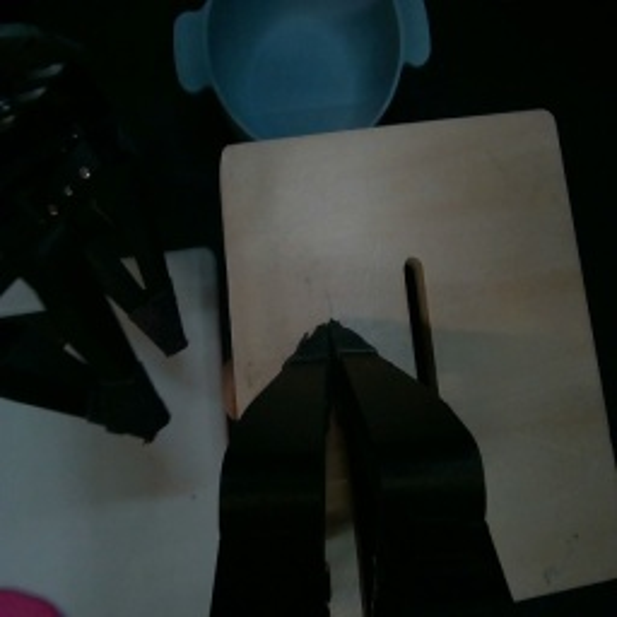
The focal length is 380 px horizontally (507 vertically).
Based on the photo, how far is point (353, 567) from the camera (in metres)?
0.126

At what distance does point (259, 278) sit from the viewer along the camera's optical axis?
141mm

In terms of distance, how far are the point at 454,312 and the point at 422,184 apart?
0.040 metres

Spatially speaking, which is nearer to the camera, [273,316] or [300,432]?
[300,432]

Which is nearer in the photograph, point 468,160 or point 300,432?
point 300,432

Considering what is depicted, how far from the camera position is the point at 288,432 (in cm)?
8.1

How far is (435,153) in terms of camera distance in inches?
5.99

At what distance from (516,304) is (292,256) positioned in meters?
0.089

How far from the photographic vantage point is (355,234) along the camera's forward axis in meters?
0.146

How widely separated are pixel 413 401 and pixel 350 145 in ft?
0.295

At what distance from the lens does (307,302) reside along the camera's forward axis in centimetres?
14.1

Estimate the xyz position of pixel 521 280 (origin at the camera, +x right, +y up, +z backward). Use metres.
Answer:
(0.085, 0.008, -0.148)

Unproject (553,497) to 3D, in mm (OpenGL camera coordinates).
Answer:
(92, -53, -139)

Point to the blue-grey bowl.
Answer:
(302, 61)

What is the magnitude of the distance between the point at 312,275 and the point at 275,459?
76 millimetres

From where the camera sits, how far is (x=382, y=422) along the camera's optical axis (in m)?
0.083

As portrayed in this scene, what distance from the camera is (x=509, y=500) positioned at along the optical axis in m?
0.138
